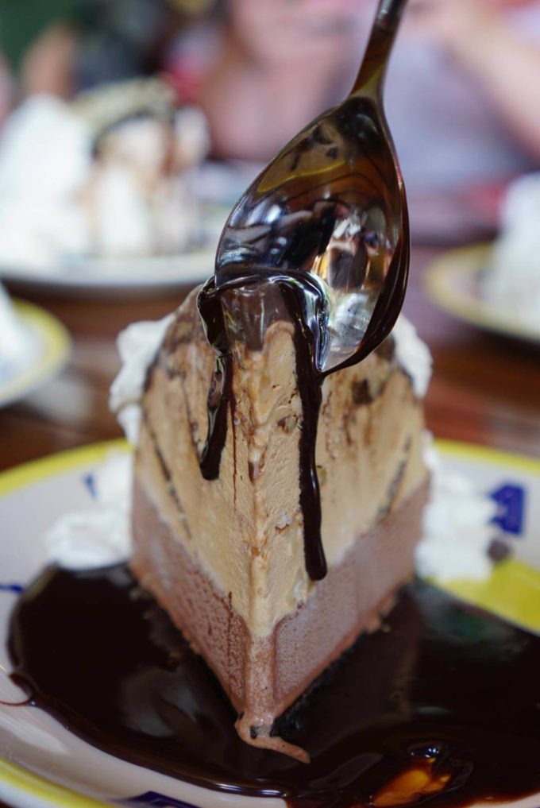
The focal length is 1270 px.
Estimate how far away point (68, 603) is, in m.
0.305
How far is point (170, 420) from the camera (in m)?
0.301
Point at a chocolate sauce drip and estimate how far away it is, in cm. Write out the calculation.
Location: (307, 367)
Endpoints: (304, 273), (307, 574)
Span in the image = √((307 - 304)² + (574 - 273)²) = 301 px
Physical span ≈ 6.1 cm
Distance = focal length · physical span / span in the image = 1270 · 6.1 / 301 = 25.7 cm
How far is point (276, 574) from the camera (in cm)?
26.7
